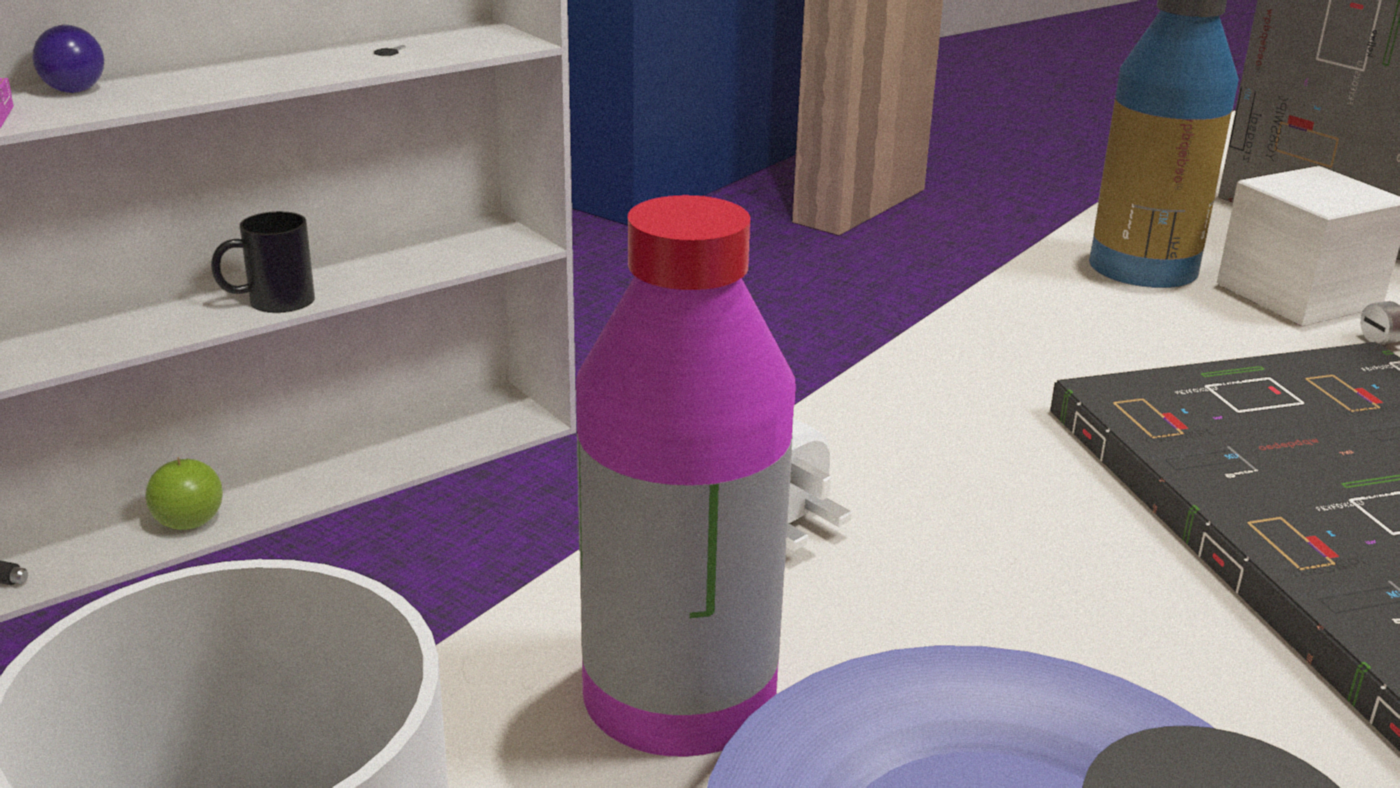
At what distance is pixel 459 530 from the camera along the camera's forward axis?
66.35 inches

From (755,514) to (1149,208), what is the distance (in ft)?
1.263

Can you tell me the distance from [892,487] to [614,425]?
0.642 feet

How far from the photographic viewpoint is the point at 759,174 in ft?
9.245

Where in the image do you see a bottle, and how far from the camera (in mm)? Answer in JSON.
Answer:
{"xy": [683, 489], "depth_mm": 355}

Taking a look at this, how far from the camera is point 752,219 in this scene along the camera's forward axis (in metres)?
2.601

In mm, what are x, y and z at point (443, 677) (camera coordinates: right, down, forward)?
(-76, 84, 424)

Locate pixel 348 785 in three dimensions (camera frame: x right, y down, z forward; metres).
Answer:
(-0.066, 0.074, 0.270)

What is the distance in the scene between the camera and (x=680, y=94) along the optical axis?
2.542 metres

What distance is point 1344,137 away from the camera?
736 mm

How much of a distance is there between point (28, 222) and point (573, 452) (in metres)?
0.691

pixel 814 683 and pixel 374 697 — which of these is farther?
pixel 814 683

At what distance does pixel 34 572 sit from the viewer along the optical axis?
1579 mm

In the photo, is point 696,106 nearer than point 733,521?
No

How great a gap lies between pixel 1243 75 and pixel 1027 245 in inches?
69.72

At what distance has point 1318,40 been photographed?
28.87 inches

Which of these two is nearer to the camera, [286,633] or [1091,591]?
[286,633]

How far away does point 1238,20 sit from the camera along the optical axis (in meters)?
4.066
